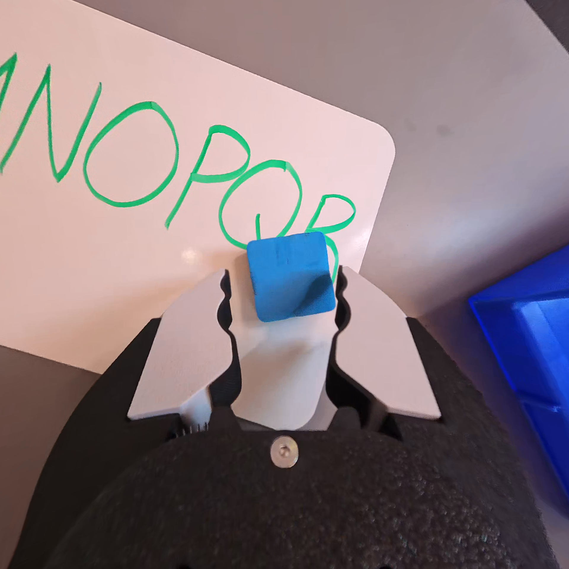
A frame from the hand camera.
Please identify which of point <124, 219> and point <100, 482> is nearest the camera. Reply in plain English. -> When point <124, 219> and point <100, 482> are compared by distance to the camera, the closer is point <100, 482>.
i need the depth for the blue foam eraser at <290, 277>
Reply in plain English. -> In camera coordinates, the blue foam eraser at <290, 277> has a depth of 14.3 cm.
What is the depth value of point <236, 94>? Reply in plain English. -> Measured from the camera, point <236, 94> is 17.2 cm away.
